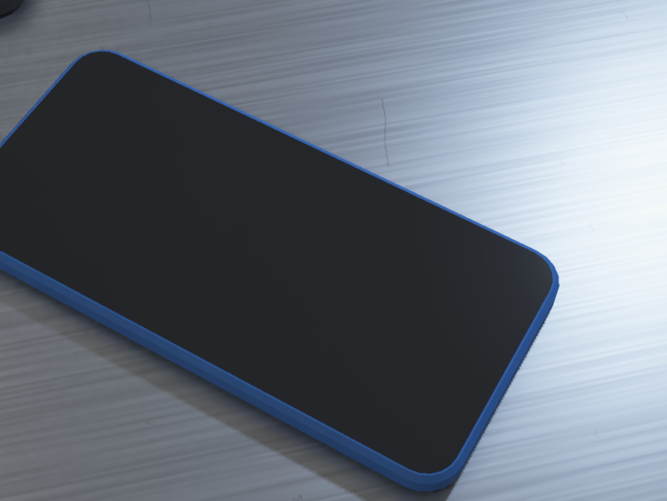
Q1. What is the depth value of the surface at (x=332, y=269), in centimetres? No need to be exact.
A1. 34 centimetres or so.

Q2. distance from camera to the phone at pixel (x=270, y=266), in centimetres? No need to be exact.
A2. It's 34 centimetres away.

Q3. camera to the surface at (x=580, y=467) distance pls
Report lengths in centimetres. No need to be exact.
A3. Around 32 centimetres.

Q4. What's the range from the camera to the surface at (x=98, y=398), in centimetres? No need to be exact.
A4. It's 32 centimetres away.

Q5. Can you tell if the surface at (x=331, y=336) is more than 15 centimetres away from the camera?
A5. yes

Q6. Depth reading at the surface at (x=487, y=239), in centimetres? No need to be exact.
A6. Maybe 34 centimetres.

